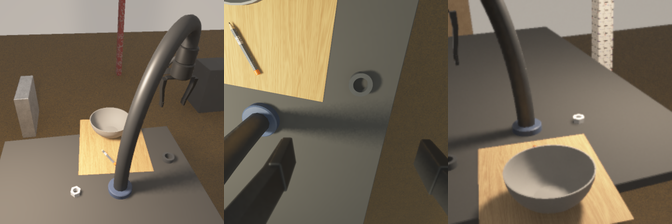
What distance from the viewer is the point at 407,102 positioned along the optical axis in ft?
3.89

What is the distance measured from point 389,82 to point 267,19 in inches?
11.17

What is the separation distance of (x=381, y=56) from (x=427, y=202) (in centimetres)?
182.0

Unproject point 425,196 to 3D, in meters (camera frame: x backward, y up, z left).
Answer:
(-1.578, -0.824, -0.871)

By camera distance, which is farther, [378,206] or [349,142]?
[378,206]

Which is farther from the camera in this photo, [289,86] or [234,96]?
[234,96]

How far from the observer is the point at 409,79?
1112 mm

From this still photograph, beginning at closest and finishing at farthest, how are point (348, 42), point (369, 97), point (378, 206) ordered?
point (348, 42), point (369, 97), point (378, 206)

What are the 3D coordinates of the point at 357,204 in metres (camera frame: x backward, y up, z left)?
(-0.541, -0.310, -0.071)

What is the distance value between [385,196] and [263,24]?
1.77 metres

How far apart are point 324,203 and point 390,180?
1.17 metres

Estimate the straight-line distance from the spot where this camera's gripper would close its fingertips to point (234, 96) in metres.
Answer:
0.40

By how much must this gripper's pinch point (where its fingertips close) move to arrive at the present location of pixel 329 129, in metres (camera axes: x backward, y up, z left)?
(-0.312, -0.019, 0.030)

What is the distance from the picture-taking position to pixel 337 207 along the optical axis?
0.56 meters

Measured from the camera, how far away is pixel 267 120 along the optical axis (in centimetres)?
39.9

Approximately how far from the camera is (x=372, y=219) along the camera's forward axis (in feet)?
5.90

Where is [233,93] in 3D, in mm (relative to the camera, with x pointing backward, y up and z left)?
(-401, 46, 254)

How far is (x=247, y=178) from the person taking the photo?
52.9 cm

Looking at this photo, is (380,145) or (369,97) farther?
(380,145)

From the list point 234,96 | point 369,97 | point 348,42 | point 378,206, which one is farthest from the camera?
point 378,206

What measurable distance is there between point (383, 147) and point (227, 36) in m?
1.29

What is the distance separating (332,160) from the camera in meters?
0.47

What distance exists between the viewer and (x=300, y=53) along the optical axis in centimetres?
34.6

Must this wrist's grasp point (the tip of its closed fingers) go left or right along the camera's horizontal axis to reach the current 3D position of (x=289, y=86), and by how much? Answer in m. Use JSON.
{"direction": "left", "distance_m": 0.121}

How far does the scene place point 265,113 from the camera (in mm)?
394

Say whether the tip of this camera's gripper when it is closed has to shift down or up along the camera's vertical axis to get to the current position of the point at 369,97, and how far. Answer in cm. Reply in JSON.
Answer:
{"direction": "up", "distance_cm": 6.0}

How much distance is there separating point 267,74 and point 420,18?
3.270ft
